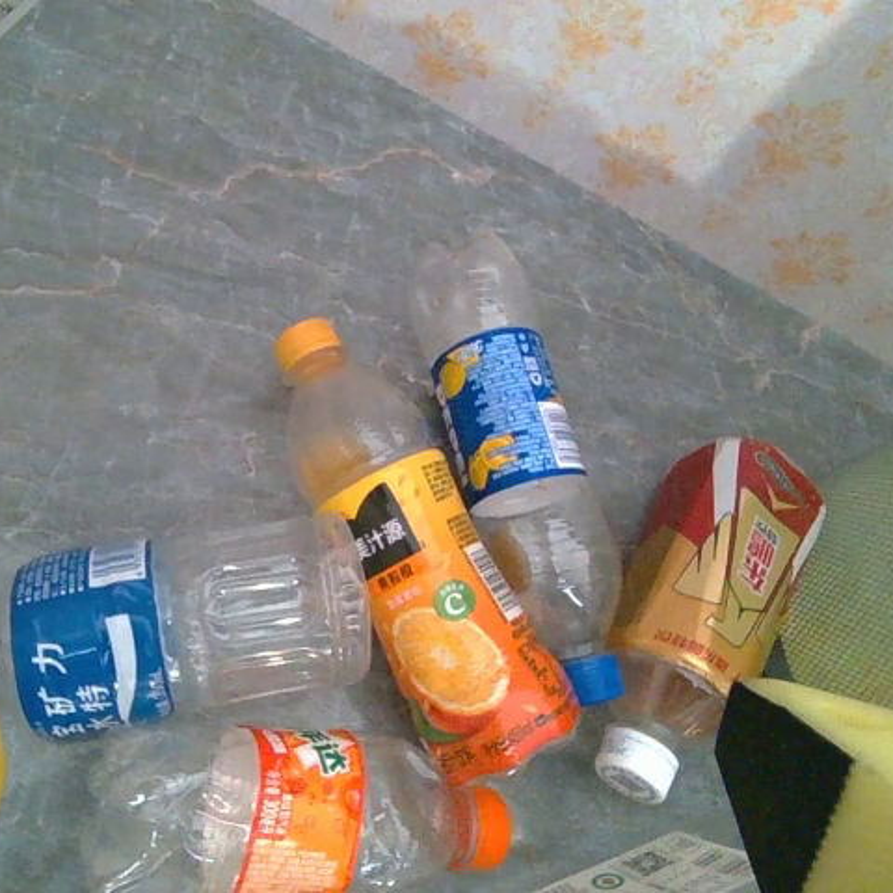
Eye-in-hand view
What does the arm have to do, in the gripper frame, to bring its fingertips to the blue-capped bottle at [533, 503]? right 7.7 cm, then down 9.0 cm, then forward 21.2 cm
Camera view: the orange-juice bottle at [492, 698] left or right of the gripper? right
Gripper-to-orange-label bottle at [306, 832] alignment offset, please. left 1.6 cm, then down 14.6 cm
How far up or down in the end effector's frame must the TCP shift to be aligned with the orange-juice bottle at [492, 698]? down 13.1 cm
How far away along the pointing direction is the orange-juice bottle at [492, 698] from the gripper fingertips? 13.6 cm
